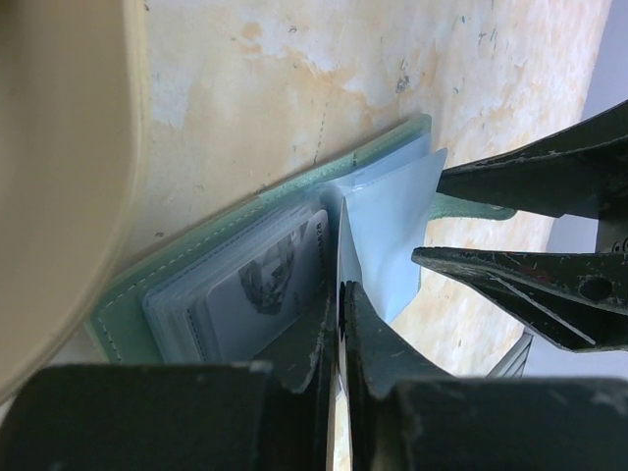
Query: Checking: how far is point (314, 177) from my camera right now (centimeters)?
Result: I'd estimate 14.6 centimeters.
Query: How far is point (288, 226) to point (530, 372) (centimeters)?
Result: Close to 67.1 centimeters.
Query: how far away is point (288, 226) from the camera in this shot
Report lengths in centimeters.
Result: I'd say 13.3 centimeters.
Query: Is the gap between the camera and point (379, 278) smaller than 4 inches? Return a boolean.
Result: False
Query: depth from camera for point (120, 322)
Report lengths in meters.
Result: Its depth is about 0.103 meters.
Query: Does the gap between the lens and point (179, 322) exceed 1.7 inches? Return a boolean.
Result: True
